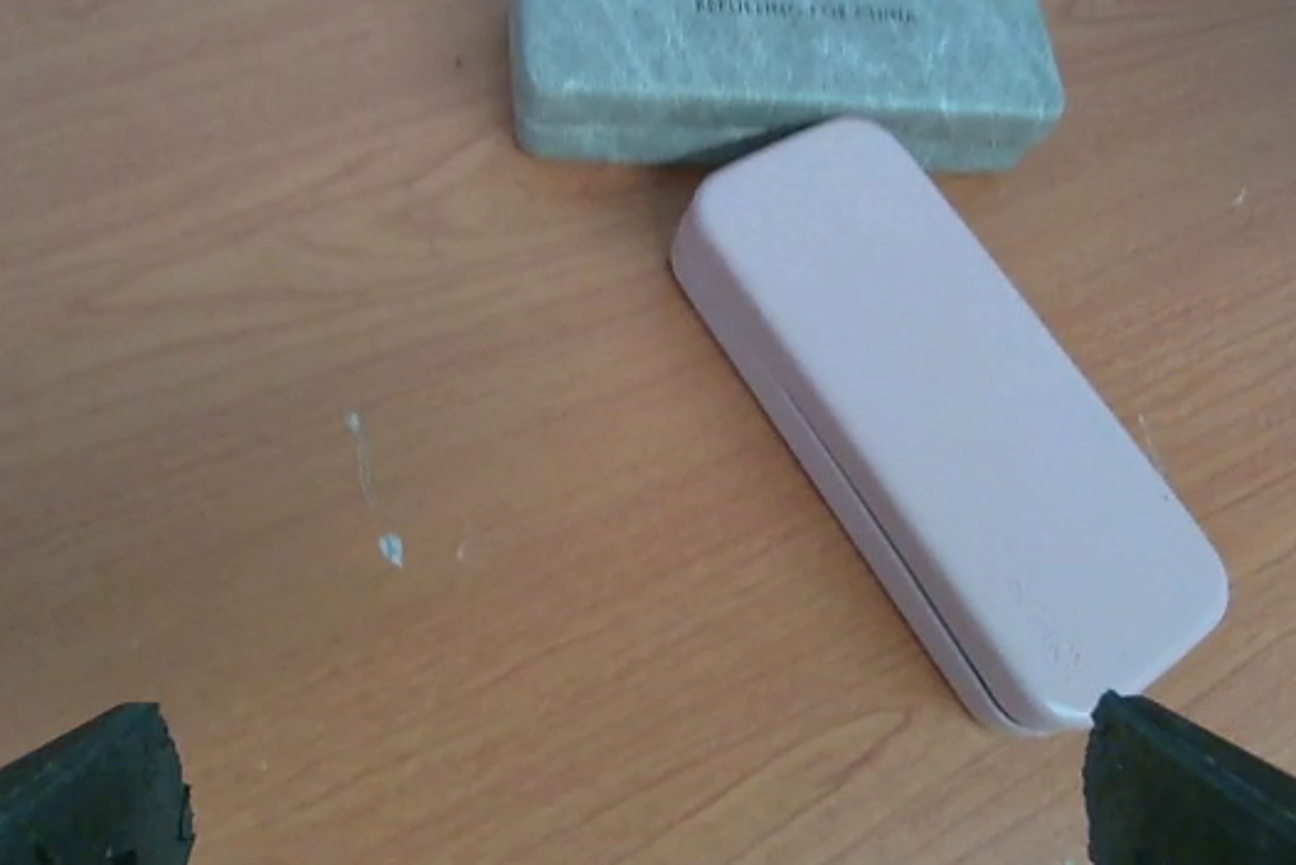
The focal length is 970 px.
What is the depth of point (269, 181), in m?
0.265
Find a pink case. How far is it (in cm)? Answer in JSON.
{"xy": [1036, 553], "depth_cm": 22.8}
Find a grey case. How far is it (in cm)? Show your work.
Pixel: (676, 38)
Endpoints: (510, 32), (1049, 47)
Size in the image = √((1049 - 510)² + (47 - 32)²) = 539 px
Real size ≈ 16.1 cm
Depth = focal length × real size / size in the image = 970 × 16.1 / 539 = 29.0 cm
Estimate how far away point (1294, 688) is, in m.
0.260
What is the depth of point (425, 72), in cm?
28.7
